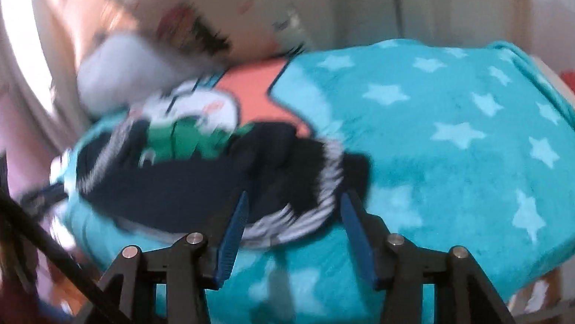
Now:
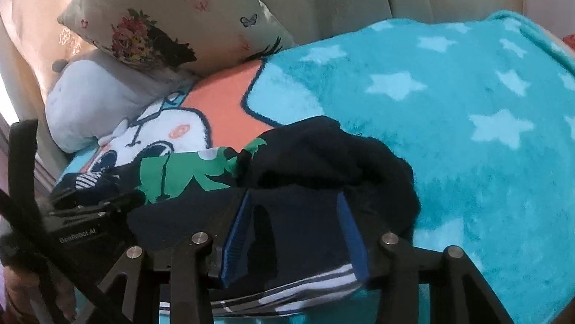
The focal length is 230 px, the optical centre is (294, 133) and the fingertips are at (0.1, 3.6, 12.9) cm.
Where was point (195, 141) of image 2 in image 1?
[227, 117]
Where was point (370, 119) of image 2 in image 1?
[360, 116]
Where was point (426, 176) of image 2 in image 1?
[389, 156]
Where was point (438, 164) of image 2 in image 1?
[399, 150]
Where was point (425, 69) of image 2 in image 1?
[413, 84]
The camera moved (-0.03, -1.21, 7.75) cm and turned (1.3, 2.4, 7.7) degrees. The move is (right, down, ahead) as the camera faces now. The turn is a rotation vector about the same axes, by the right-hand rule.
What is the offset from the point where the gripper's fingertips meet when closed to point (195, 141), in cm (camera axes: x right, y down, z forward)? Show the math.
In image 1: (227, 117)
Lens distortion: too large to triangulate
Depth by eye: about 24.4 cm
Right of the camera: about -11.2 cm
Down from the camera: about 0.9 cm
Offset = (right, down, depth) - fingertips = (-11.2, 0.9, 24.4) - (0.1, 3.6, 12.9) = (-11.3, -2.7, 11.5) cm
Between the fingers? no
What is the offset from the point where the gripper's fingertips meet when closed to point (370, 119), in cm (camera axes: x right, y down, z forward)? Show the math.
In image 1: (360, 116)
Lens distortion: small
Without the rotation = (360, 116) rotated by (-1.3, -2.4, -7.7) degrees = (347, 113)
Parallax in x = 347 - 370 = -23 px
Pixels from centre = 347 - 294 = 53 px
Depth = (focal length * move right - pixels from centre * move ahead) / parallax = (230 * (-0.03) - 53 * 7.75) / (-23) = (-6.9 - 410.75) / (-23) = -417.65 / (-23) = 18.2 cm
Right of the camera: about 6.3 cm
Down from the camera: about -1.1 cm
Offset = (right, down, depth) - fingertips = (6.3, -1.1, 18.2) - (0.1, 3.6, 12.9) = (6.2, -4.7, 5.3) cm
Between the fingers? no
